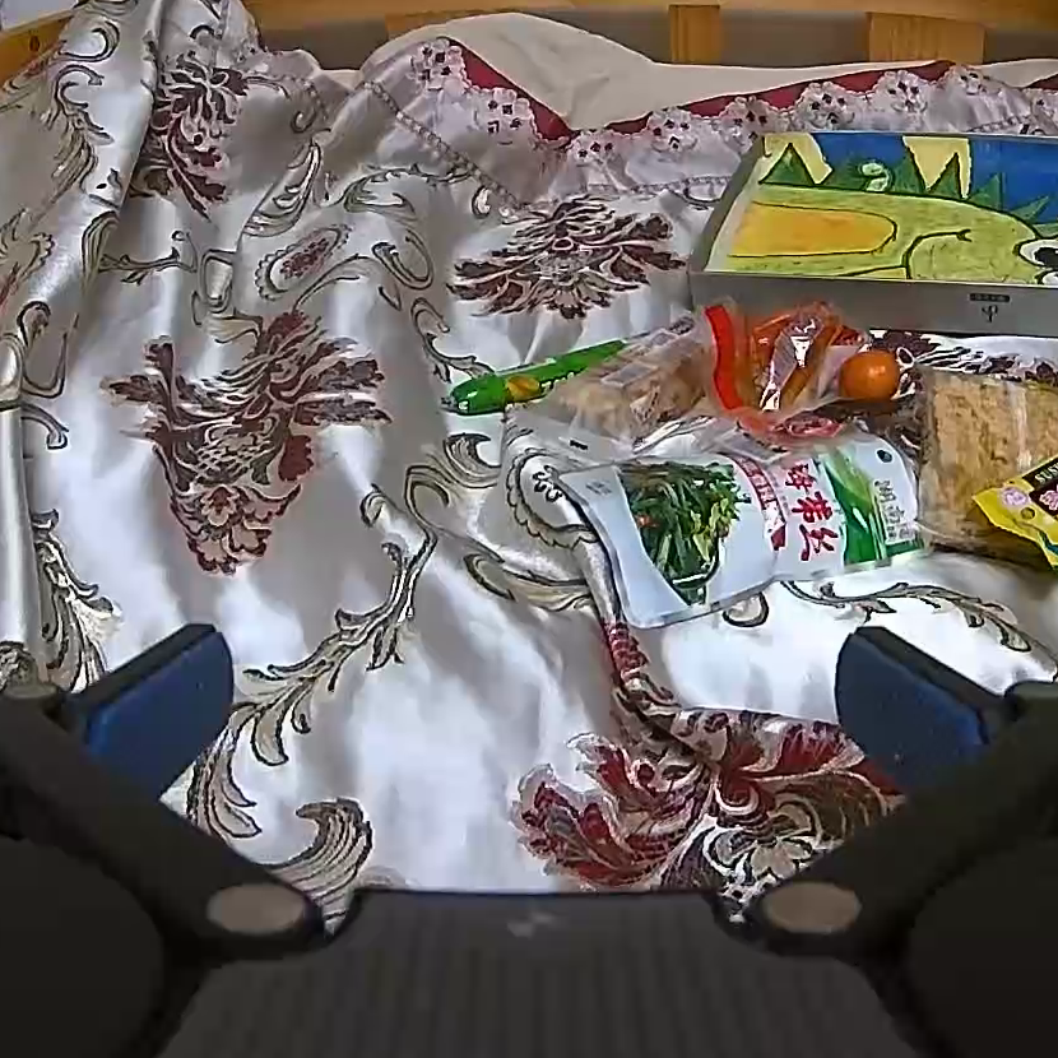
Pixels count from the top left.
1. How much is the width of the green stick snack located at (701, 530)?
About 58 mm.
2. depth of the green stick snack located at (701, 530)
About 368 mm.
